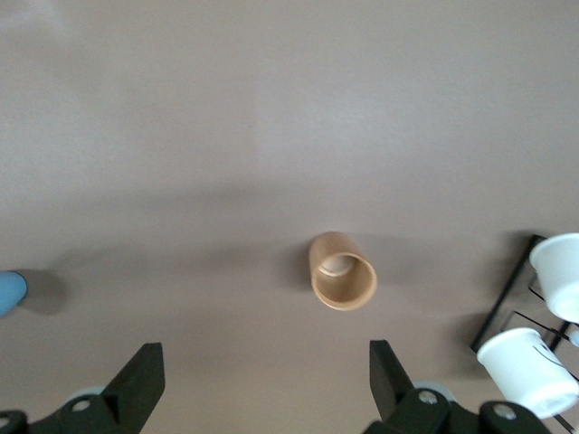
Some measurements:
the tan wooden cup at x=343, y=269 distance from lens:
57 centimeters.
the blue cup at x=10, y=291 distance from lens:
55 centimeters.
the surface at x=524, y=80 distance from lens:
52 centimeters.
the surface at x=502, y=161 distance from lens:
55 centimeters.
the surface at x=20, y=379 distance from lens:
63 centimeters.
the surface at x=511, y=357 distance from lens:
48 centimeters.
